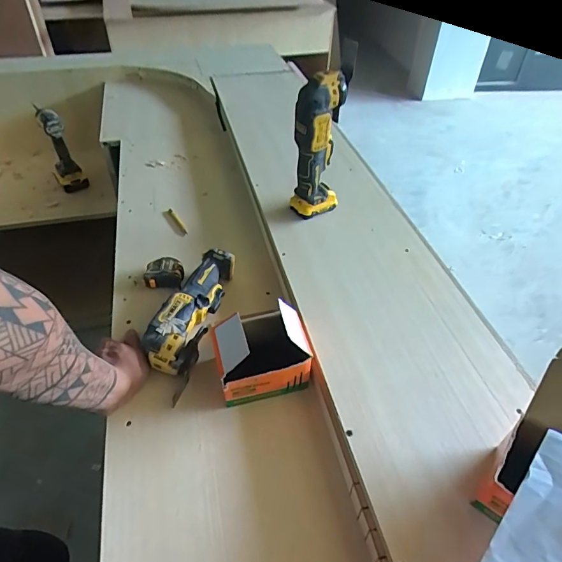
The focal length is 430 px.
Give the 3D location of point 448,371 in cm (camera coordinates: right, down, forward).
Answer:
(24.1, 12.9, 60.9)

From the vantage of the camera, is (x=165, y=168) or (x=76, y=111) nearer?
(x=165, y=168)

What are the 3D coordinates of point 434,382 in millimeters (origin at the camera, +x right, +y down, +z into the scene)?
(217, 143, 599)

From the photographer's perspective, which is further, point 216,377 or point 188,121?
point 188,121

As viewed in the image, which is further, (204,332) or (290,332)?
(204,332)

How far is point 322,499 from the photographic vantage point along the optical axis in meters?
0.548

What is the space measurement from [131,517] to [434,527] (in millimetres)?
355

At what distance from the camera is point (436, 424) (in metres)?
0.560

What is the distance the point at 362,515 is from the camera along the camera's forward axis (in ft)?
1.671

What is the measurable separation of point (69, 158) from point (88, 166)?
0.266 ft

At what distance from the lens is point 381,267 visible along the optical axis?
78.9 cm

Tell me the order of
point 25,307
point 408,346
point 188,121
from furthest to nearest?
point 188,121
point 408,346
point 25,307

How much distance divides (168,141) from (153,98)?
25.6 centimetres

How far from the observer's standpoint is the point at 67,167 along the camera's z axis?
1.303 meters

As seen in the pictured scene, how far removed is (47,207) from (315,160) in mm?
975

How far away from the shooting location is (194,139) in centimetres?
118.6

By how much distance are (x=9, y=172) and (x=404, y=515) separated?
1.511m

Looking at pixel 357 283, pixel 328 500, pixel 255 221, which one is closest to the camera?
pixel 328 500

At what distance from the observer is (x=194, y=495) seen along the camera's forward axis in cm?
54.3

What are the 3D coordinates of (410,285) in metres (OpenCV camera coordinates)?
(0.222, 0.007, 0.732)

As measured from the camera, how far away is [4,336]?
14.62 inches

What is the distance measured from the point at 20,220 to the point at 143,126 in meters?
0.515

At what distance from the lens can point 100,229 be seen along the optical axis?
128.1 centimetres
